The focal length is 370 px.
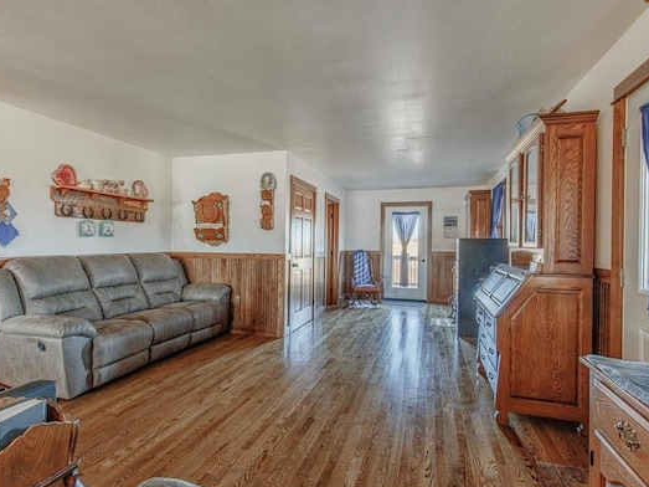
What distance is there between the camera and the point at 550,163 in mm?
2449

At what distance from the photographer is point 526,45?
2.24 m

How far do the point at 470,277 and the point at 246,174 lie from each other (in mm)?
3317

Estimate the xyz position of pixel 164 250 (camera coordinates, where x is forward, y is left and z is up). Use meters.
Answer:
(5.24, 2.30, -0.10)

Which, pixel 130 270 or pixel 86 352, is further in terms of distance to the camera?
pixel 130 270

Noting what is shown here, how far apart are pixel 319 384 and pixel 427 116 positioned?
2.65 metres

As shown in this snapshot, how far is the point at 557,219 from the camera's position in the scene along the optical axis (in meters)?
2.43

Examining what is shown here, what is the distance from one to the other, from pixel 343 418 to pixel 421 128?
2882 millimetres

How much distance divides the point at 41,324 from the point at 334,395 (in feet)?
7.81

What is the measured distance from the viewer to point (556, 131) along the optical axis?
7.98 ft

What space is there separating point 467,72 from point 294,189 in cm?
295

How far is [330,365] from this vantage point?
367 centimetres

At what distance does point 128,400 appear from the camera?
9.24 ft

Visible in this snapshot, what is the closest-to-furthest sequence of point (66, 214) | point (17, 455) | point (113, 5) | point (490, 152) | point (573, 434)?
point (17, 455)
point (113, 5)
point (573, 434)
point (66, 214)
point (490, 152)

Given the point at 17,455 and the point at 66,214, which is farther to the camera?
the point at 66,214

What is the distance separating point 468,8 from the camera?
188 cm

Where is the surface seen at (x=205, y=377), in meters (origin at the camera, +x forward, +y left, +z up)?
(3.31, 1.08, -1.21)

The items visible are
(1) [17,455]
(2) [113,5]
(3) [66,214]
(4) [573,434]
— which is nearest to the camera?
(1) [17,455]

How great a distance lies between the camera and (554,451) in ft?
7.09

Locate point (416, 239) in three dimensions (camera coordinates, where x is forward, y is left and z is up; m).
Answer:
(7.99, -1.99, 0.09)

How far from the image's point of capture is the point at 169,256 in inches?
203

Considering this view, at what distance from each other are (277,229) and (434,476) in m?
3.48
